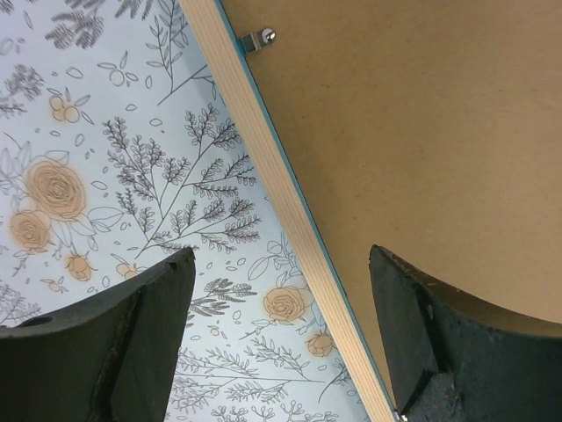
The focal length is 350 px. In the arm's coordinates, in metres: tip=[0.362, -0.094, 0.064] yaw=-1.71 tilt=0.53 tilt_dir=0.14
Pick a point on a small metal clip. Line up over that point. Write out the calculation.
Small metal clip: pixel (255, 41)
Going straight down, the gripper lands at: (292, 228)
Gap right in the image ~ -0.018 m
Gap up in the image ~ 0.088 m
Image right, in the arm's axes = (cos(yaw), sin(yaw)) = (cos(-1.71), sin(-1.71)) = (-0.139, -0.990)
Image up, in the arm's axes = (-sin(yaw), cos(yaw)) = (0.990, -0.139)
Move = gap right * image right + gap up * image up = -0.018 * (-0.139, -0.990) + 0.088 * (0.990, -0.139) = (0.090, 0.006) m
Target = tip + move = (0.362, -0.094) + (0.090, 0.006) = (0.452, -0.088) m
Length of the move = sqrt(0.090**2 + 0.006**2) = 0.090 m
Already lined up (within 0.02 m)? 0.090 >= 0.02, so no
